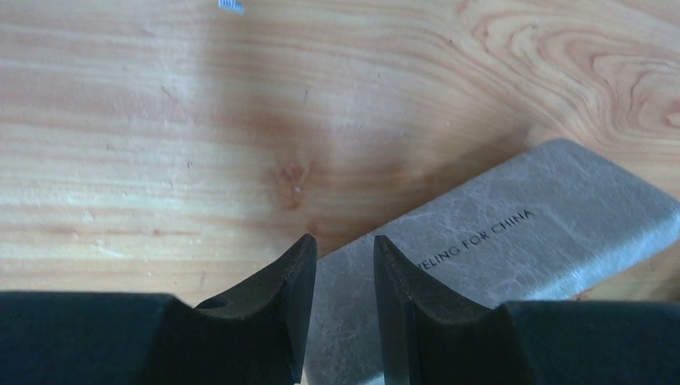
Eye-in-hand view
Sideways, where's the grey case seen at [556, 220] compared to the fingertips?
Around 9 centimetres to the right.
